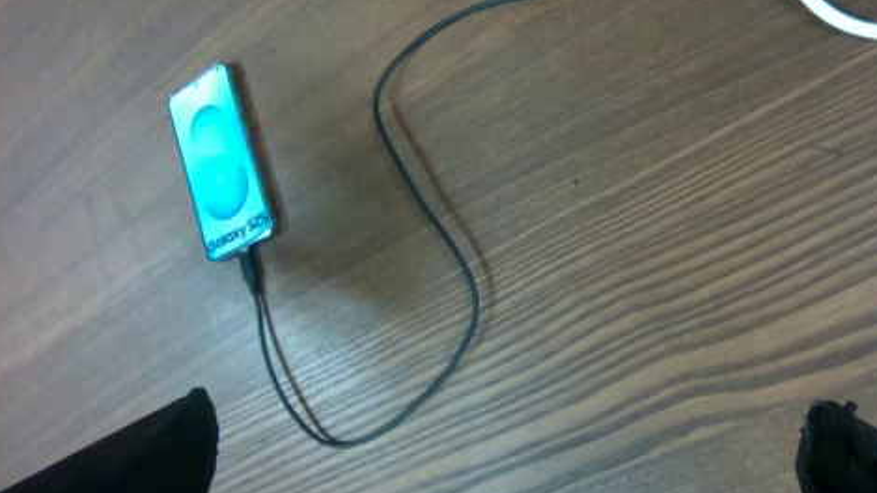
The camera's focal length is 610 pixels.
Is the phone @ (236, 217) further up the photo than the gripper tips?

Yes.

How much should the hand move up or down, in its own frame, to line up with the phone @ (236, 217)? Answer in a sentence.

Shift 125mm down.

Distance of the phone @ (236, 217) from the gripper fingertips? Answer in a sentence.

That's about 416mm.

